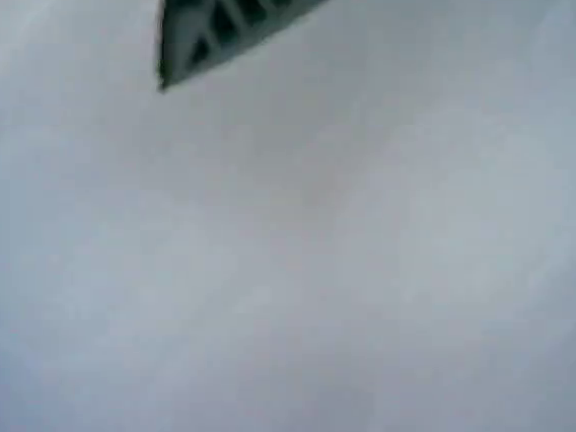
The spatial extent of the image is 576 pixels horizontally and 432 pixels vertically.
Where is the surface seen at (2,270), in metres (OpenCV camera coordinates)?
(-0.158, 0.030, 0.258)

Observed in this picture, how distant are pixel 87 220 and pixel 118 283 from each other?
0.044 meters

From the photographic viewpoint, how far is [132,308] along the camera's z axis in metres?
0.252

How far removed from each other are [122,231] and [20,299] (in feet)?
0.204

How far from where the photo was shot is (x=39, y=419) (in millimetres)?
228

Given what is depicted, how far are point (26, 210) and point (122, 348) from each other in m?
0.102

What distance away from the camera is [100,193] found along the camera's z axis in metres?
0.279

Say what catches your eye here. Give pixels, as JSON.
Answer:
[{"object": "paper", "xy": [404, 242]}]

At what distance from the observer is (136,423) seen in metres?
0.228

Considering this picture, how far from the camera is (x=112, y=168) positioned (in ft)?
0.938

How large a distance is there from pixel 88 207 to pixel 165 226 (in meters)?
0.047

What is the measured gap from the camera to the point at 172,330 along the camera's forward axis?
0.813 ft

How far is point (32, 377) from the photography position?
23.6 centimetres

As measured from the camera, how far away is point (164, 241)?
268 mm

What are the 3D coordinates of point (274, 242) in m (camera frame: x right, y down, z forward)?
(-0.008, 0.016, 0.269)
